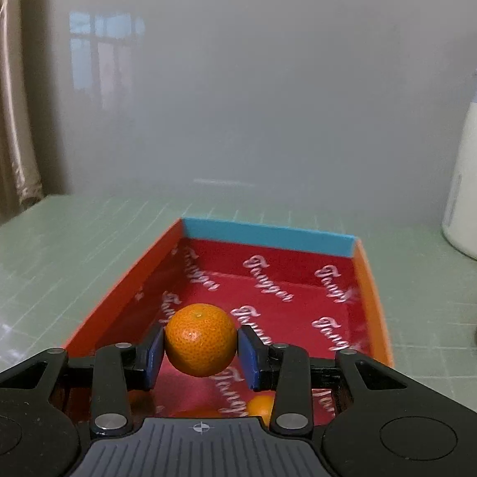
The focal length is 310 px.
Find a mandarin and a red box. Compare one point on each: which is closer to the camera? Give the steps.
Mandarin: at (200, 339), depth: about 12.8 cm
Red box: at (289, 237), depth: about 25.6 cm
Compare the depths: 12.8 < 25.6
Closer: mandarin
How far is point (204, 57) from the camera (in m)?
0.398
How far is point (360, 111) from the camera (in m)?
0.362
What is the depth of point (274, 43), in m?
0.355
